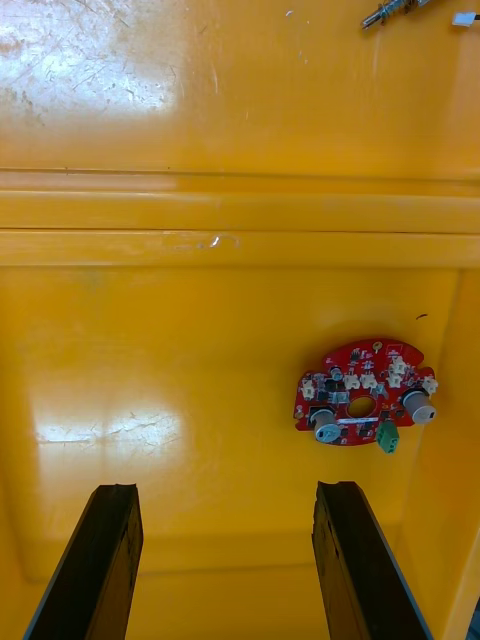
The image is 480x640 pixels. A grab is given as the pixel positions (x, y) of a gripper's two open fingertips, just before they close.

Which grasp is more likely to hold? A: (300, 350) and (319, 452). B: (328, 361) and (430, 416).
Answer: A

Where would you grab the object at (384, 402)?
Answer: [[345, 446], [357, 328]]

